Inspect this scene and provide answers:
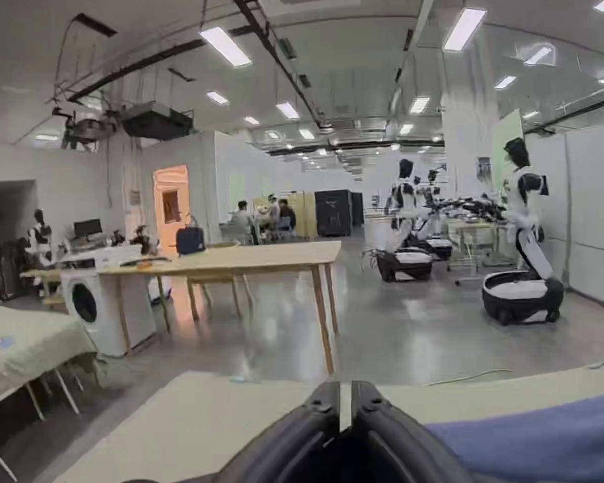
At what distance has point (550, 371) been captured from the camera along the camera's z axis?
3.957ft

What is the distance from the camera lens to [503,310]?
1.91m

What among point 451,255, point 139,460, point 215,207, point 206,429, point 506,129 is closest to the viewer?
point 139,460

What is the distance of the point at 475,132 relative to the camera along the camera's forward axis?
4794 millimetres

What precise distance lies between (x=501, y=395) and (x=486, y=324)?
1680mm

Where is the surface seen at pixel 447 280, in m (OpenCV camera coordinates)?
(1.814, 0.482, 3.322)

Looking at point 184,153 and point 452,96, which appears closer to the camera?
point 452,96

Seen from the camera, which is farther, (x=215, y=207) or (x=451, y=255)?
(x=215, y=207)

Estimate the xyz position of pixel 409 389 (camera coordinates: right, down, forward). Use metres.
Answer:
(0.324, 0.461, 0.785)

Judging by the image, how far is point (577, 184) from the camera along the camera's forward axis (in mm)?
2064

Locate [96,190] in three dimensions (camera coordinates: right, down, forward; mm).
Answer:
(-5214, -1323, 6247)

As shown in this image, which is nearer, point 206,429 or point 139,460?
point 139,460

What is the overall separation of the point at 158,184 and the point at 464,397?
805.8cm

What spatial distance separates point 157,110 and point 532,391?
22.751ft

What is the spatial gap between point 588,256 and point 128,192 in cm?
877.8

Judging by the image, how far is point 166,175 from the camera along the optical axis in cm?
708.7

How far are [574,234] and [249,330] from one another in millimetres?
3472

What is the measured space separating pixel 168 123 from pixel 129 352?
5.52m

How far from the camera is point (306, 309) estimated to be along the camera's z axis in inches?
119.44

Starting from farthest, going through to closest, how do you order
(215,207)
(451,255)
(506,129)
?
(215,207) > (451,255) > (506,129)

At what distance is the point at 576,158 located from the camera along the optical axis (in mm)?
2021

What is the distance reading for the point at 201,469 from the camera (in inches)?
21.09

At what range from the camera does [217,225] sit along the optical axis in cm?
680.8
